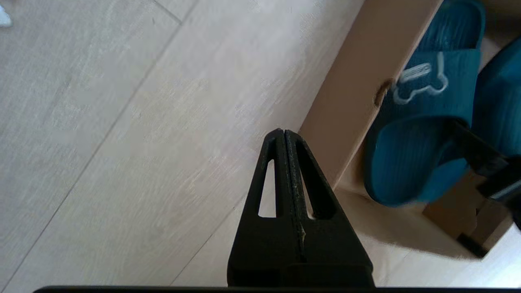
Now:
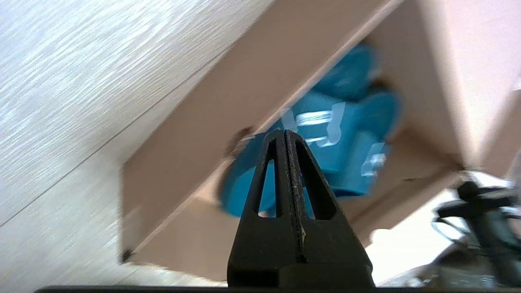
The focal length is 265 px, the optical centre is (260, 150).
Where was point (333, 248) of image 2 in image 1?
on the gripper
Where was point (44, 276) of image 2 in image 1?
hidden
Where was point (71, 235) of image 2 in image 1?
hidden
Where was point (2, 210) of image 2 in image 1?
[219, 217]
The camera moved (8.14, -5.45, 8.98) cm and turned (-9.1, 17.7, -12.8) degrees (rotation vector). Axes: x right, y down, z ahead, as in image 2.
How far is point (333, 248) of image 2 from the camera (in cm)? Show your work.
Same point in image 1: it moves with the camera, so can't triangulate
Depth by eye ≈ 7.1 cm
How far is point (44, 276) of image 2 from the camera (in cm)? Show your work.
Same point in image 1: hidden, so can't triangulate
Depth by eye ≈ 38.3 cm
